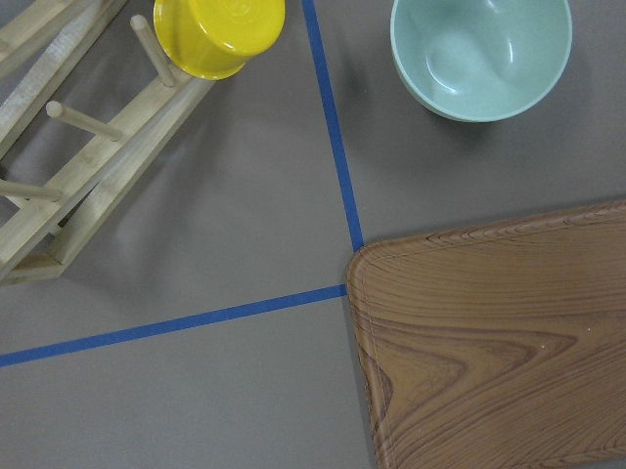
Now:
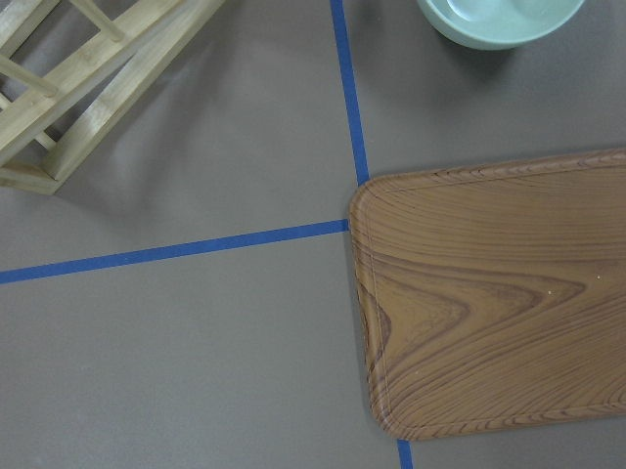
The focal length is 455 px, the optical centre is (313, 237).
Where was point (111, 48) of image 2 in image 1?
[110, 148]
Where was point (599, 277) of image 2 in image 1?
[589, 329]
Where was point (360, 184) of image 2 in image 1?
[355, 250]
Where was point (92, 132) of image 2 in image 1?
[95, 217]
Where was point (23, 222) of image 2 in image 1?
[33, 303]
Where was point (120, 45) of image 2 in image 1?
[119, 144]
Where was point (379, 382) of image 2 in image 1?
[383, 441]
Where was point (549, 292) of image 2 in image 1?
[542, 346]
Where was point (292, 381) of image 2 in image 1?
[300, 443]
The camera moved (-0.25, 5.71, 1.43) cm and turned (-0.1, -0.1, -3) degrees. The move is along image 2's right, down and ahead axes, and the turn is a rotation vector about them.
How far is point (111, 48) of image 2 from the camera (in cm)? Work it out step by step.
Same point in image 1: (110, 148)
Lens distortion: small
Without the rotation = (110, 148) rotated by (0.1, 0.1, 3) degrees = (116, 137)
Disparity in y = 137 - 48 = 89 px
Pixels from centre = 137 - 237 = -100 px
Depth = (focal length * move down - pixels from centre * move ahead) / disparity = (455 * 5.71 - (-100) * 1.43) / 89 = (2598.05 - (-143)) / 89 = 2741.05 / 89 = 30.8 cm
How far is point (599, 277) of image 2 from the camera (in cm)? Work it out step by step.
Same point in image 1: (589, 329)
Lens distortion: small
Without the rotation = (589, 329) rotated by (0.1, 0.1, 3) degrees = (585, 343)
Disparity in y = 343 - 277 = 66 px
Pixels from centre = 343 - 237 = 106 px
Depth = (focal length * move down - pixels from centre * move ahead) / disparity = (455 * 5.71 - 106 * 1.43) / 66 = (2598.05 - 151.58) / 66 = 2446.47 / 66 = 37.1 cm
